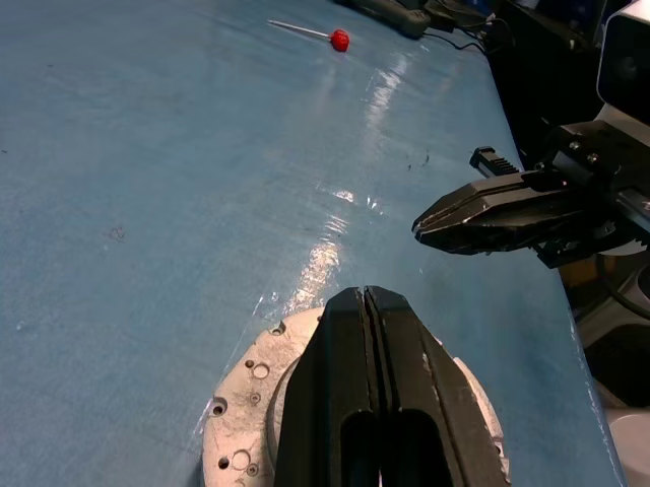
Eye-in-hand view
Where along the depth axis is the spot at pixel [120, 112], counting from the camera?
10.6 in.
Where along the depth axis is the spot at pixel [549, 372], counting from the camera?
8.4 in.
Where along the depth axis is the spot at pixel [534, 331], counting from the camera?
9.2 in.
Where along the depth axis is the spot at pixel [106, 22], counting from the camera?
13.9 in.
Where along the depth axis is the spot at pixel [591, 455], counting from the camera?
7.3 in.
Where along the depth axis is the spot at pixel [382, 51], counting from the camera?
20.6 in.
